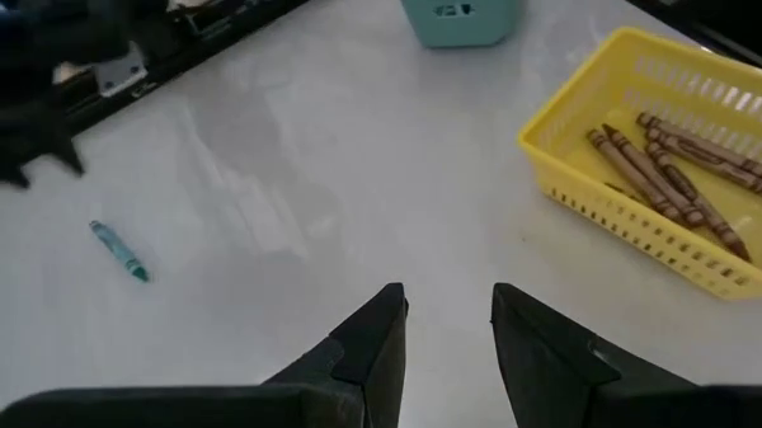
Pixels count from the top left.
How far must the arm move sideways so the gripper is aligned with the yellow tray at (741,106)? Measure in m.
Right by 0.181 m.
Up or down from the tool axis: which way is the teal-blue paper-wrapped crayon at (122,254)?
Down.
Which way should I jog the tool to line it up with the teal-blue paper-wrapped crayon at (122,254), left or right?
Left.
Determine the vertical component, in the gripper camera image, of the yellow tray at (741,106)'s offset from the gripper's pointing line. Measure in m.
Up by 0.043 m.
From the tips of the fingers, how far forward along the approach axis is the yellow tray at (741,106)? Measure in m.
0.151 m.
